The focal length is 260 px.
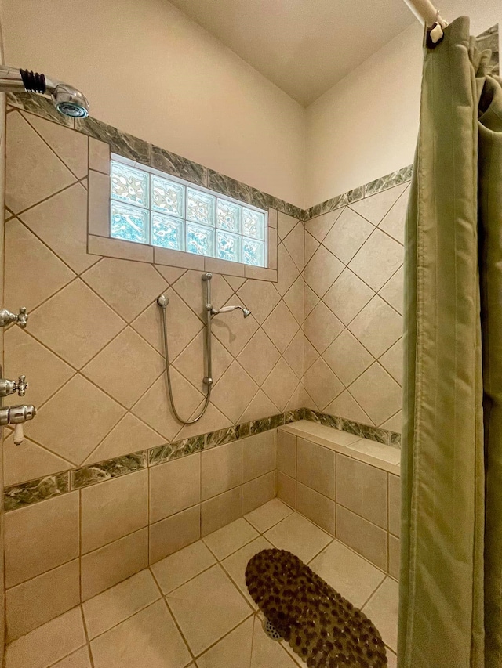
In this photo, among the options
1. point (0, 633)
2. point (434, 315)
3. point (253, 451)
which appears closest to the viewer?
point (434, 315)

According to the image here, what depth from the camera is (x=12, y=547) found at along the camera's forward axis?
86 centimetres

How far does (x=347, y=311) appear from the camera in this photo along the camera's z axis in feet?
5.01

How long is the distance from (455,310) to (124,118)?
1391 millimetres

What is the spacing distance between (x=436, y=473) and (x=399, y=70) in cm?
185

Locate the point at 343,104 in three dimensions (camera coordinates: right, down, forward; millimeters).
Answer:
(554, -1381, 1570)

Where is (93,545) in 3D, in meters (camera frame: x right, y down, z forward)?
(-0.60, 0.81, 0.99)

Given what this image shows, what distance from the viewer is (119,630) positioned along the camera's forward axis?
0.88 metres

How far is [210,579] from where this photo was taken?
1.07m

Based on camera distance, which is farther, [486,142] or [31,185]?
[31,185]

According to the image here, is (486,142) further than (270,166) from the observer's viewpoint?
No

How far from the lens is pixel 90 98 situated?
1.02 meters

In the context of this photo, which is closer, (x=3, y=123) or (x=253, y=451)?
(x=3, y=123)

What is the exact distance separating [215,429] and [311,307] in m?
0.97

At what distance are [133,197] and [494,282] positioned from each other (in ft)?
4.29

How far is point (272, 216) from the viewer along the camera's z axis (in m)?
1.59

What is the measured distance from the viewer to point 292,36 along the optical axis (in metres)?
1.35

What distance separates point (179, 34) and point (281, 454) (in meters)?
2.23

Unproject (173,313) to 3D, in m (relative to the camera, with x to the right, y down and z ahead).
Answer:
(-0.35, -0.09, 1.19)

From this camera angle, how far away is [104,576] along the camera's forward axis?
3.34 feet

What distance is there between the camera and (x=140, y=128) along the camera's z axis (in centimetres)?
113

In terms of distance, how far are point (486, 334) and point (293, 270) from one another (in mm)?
1255

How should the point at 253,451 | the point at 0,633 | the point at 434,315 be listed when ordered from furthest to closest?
the point at 253,451 > the point at 0,633 > the point at 434,315
